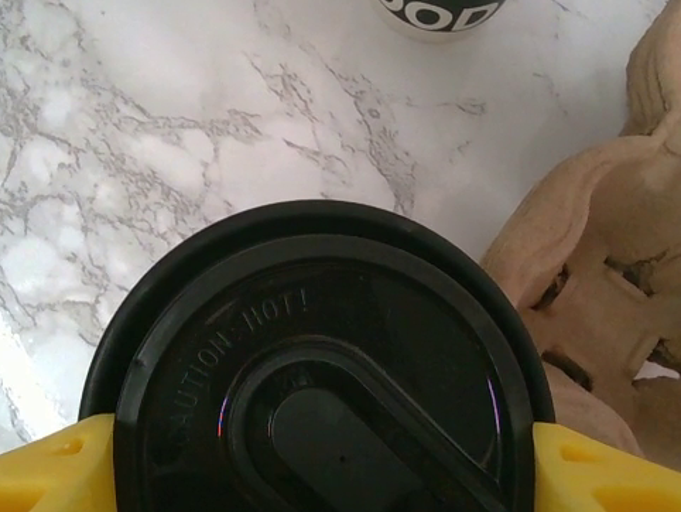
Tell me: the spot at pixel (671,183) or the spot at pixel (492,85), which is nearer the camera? spot at pixel (671,183)
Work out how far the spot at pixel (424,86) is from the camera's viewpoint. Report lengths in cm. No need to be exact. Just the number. 25
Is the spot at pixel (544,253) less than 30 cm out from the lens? yes
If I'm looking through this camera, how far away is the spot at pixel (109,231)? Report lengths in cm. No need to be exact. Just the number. 22
